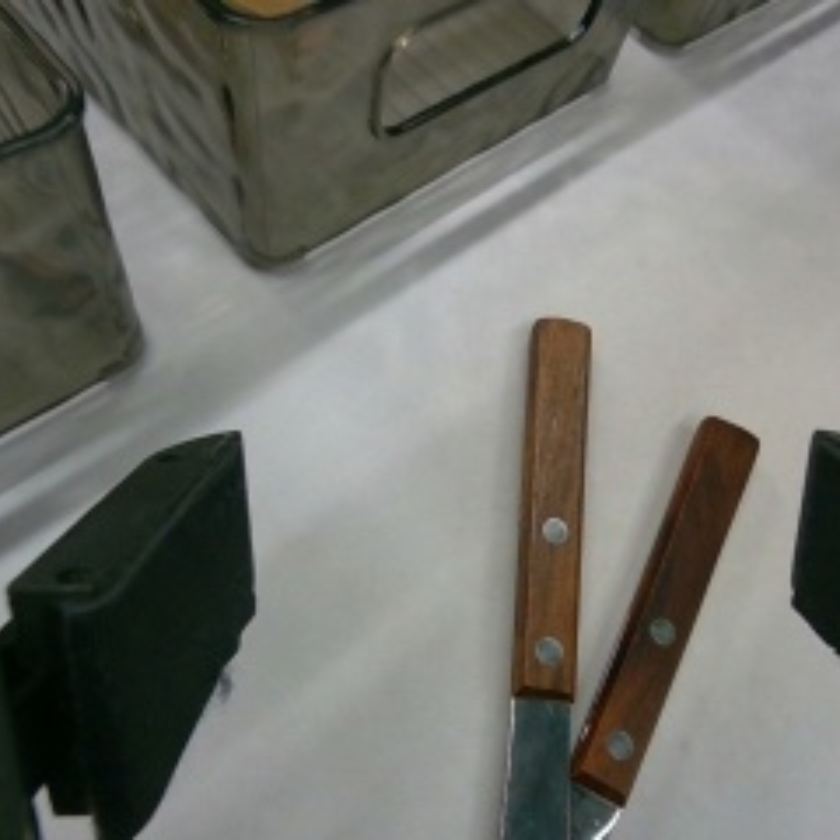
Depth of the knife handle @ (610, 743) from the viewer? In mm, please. Depth: 159 millimeters.
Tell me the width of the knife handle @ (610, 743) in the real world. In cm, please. Probably around 1.5 centimeters.
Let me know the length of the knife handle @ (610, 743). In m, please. Roughly 0.095 meters at its longest.
